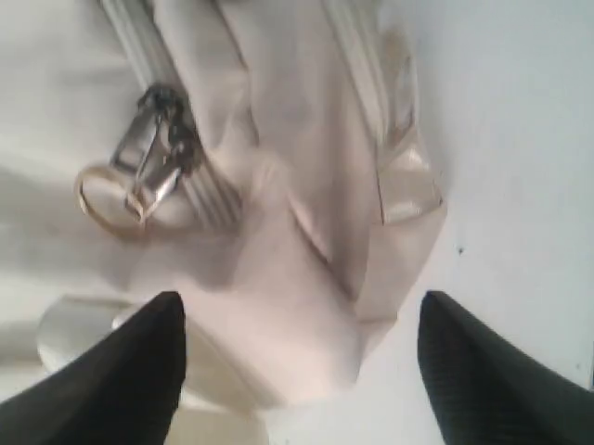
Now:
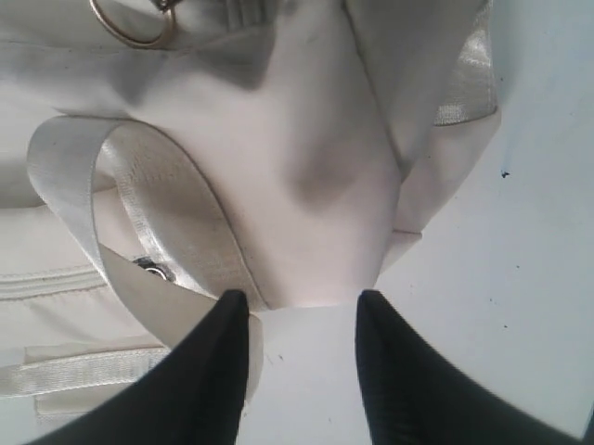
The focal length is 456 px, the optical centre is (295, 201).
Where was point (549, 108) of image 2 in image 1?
[487, 193]
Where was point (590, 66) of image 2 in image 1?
[514, 154]
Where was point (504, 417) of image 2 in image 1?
on the gripper
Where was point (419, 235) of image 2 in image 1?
[394, 318]
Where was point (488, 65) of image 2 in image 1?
[426, 168]
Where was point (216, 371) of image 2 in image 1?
on the gripper
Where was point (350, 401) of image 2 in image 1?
out of view
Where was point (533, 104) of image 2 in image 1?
[472, 191]
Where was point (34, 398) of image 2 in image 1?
out of view
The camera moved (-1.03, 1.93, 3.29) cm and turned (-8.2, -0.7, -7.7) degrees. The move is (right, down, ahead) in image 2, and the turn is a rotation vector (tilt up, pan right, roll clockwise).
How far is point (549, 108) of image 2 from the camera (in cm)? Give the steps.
In image 1: (487, 193)
Lens distortion: small
With the camera's turn undone = (487, 193) rotated by (8.2, 0.7, 7.7) degrees = (499, 154)
Shift in x = 499 - 549 = -50 px
Pixels from centre = 499 - 295 = 204 px
Depth = (focal length × move right - pixels from centre × move ahead) / shift = (456 × (-1.03) - 204 × 3.29) / (-50) = (-469.68 - 671.16) / (-50) = -1140.84 / (-50) = 22.8 cm
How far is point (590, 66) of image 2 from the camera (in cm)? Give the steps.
In image 1: (514, 154)
Lens distortion: small
With the camera's turn undone = (514, 154) rotated by (8.2, 0.7, 7.7) degrees = (534, 118)
Shift in x = 534 - 590 = -56 px
Pixels from centre = 534 - 295 = 239 px
Depth = (focal length × move right - pixels from centre × move ahead) / shift = (456 × (-1.03) - 239 × 3.29) / (-56) = (-469.68 - 786.31) / (-56) = -1255.99 / (-56) = 22.4 cm
